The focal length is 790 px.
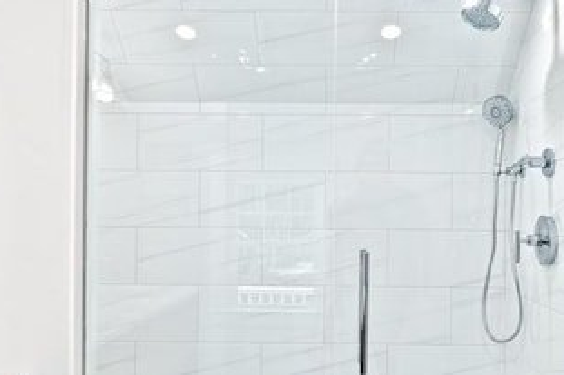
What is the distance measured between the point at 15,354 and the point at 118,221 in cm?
42

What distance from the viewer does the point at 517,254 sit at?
2138 mm

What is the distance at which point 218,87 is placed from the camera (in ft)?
7.17

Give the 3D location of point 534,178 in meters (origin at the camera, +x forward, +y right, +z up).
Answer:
(2.14, 0.70, 0.02)

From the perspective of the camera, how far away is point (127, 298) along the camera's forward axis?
2156mm

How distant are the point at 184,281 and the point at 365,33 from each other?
845mm

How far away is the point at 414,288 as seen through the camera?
2156 mm

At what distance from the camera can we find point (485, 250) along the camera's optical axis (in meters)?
2.14

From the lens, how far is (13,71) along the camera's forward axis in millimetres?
2063

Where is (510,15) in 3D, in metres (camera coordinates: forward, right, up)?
(2.16, 0.63, 0.48)

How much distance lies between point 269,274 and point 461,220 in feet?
1.81

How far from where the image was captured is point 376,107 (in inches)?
84.8

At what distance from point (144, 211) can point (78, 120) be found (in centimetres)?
29

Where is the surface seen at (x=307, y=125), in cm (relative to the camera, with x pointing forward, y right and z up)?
(216, 7, 17)

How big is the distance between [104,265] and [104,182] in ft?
0.73

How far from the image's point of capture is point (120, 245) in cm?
214

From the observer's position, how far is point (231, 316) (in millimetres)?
2185

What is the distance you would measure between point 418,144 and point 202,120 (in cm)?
60
